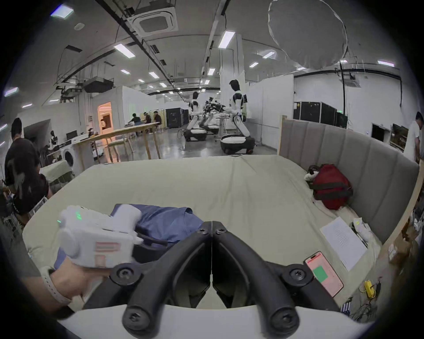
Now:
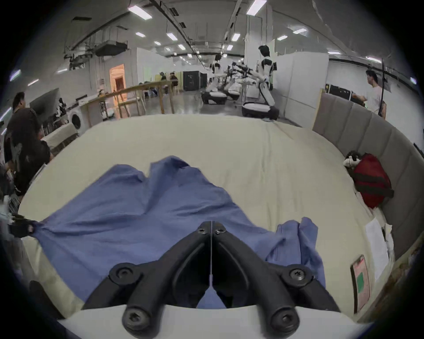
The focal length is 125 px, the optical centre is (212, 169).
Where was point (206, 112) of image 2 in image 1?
[189, 149]
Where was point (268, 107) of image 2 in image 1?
[244, 138]
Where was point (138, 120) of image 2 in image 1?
[128, 165]
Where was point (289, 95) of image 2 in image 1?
[263, 122]
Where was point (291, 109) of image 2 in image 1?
[266, 134]
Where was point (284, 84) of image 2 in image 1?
[257, 112]
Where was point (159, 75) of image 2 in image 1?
[144, 115]
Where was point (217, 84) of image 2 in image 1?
[197, 121]
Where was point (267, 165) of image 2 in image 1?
[225, 197]
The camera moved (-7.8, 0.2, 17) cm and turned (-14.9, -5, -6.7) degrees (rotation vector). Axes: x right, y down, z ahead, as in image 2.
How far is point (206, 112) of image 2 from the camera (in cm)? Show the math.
Same point in image 1: (189, 149)
Lens distortion: too large to triangulate
Depth by eye ≈ 268.2 cm
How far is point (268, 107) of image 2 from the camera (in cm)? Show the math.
Same point in image 1: (244, 138)
Lens distortion: too large to triangulate
Depth by eye ≈ 196.7 cm
